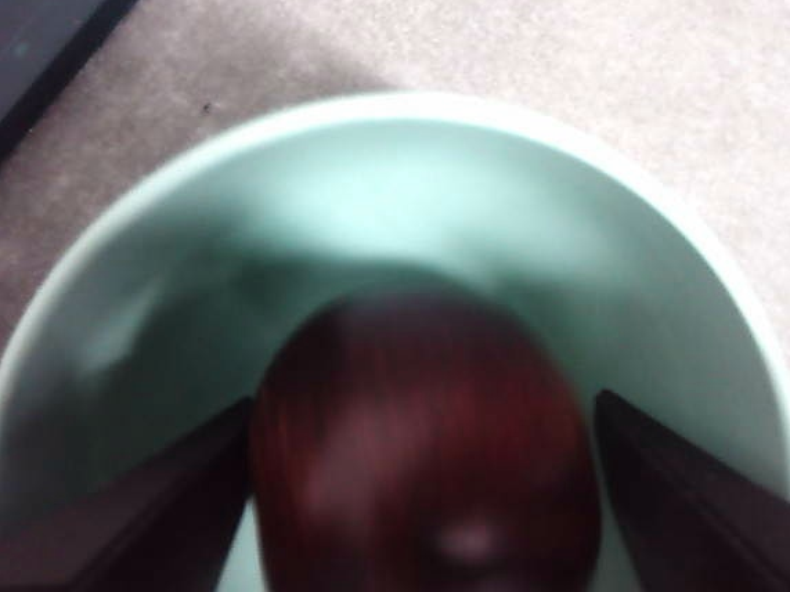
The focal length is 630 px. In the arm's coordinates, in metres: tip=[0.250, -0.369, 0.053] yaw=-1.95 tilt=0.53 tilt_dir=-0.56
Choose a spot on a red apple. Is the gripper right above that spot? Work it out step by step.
Red apple: pixel (421, 459)
Where the gripper would land: (434, 411)
Gap right in the image ≈ -0.007 m
Gap up in the image ≈ -0.003 m
Image right, in the arm's axes = (cos(yaw), sin(yaw)) = (cos(-1.95), sin(-1.95)) = (-0.370, -0.929)
Image up, in the arm's axes = (-sin(yaw), cos(yaw)) = (0.929, -0.370)
Move = gap right * image right + gap up * image up = -0.007 * (-0.370, -0.929) + (-0.003) * (0.929, -0.370) = (0.000, 0.008) m
New position = tip + move = (0.250, -0.369) + (0.000, 0.008) = (0.250, -0.361) m
Distance to move = sqrt(0.000^2 + 0.008^2) = 0.008 m
Lined up (within 0.02 m)? 0.008 < 0.02, so yes
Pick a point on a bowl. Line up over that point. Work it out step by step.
Bowl: pixel (316, 204)
Where the gripper would land: (434, 411)
Gap right in the image ≈ -0.024 m
Gap up in the image ≈ 0.042 m
Image right, in the arm's axes = (cos(yaw), sin(yaw)) = (cos(-1.95), sin(-1.95)) = (-0.370, -0.929)
Image up, in the arm's axes = (-sin(yaw), cos(yaw)) = (0.929, -0.370)
Move = gap right * image right + gap up * image up = -0.024 * (-0.370, -0.929) + 0.042 * (0.929, -0.370) = (0.048, 0.007) m
New position = tip + move = (0.250, -0.369) + (0.048, 0.007) = (0.298, -0.362) m
Distance to move = sqrt(0.048^2 + 0.007^2) = 0.049 m
Lined up to begin with (within 0.02 m)? 0.049 >= 0.02, so no
